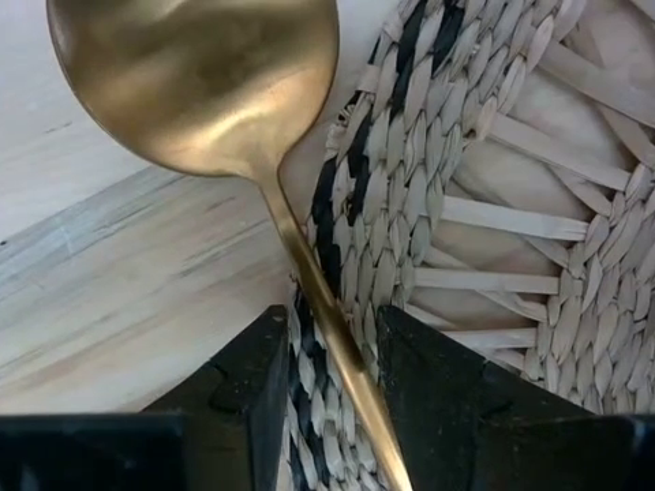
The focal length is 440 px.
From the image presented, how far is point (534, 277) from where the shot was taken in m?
0.11

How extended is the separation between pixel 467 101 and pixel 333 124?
1.09 inches

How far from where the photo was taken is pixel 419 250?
0.10 meters

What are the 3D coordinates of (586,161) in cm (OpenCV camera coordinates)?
(5.5, -1.8, 9.9)

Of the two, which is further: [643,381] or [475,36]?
[643,381]

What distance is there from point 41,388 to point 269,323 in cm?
7.0

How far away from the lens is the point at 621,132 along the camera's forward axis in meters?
0.10

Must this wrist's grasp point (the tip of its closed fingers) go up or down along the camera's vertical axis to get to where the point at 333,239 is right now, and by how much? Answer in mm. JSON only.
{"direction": "up", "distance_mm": 21}

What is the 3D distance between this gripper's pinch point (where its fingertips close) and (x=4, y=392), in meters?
0.09

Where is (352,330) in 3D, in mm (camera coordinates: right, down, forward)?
(6, 20, 103)

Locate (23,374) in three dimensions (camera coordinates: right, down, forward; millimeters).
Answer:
(-80, 34, 109)

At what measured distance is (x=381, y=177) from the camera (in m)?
0.10

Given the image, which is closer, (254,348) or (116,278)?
(254,348)

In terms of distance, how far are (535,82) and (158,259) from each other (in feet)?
0.29

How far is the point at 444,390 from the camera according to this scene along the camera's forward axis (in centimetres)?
6.9

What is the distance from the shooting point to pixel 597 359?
4.39 inches

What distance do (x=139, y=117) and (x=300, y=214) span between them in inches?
1.52

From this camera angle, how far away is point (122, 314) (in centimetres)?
10.5

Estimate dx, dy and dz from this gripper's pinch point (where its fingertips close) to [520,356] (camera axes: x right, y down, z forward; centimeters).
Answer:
(4.6, 0.7, 0.2)

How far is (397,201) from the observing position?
0.10 metres

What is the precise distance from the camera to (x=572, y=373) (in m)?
0.11

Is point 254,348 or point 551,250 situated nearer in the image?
point 254,348

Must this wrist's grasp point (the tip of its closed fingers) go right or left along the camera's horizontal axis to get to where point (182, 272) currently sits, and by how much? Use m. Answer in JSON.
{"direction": "left", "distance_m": 0.036}

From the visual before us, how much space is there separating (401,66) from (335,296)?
0.166ft

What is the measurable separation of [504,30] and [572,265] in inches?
2.12
